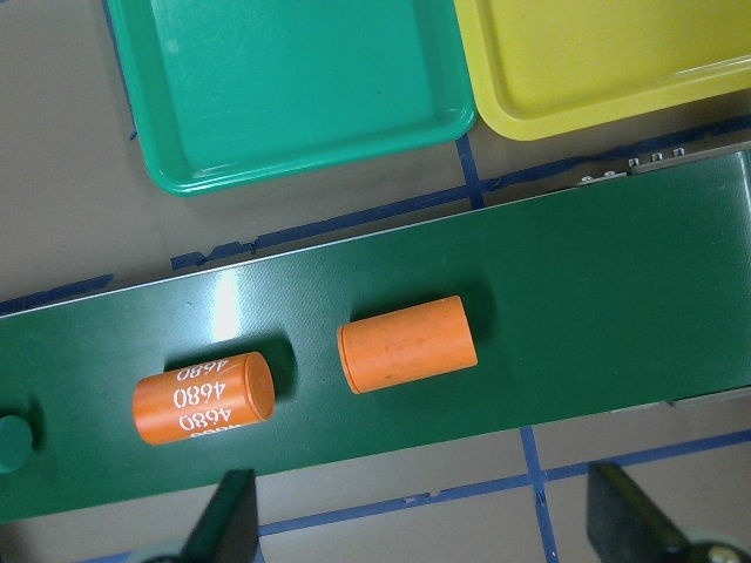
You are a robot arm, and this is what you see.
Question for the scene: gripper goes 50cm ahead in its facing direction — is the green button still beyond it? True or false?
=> False
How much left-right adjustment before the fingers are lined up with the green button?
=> Around 27.3cm to the left.
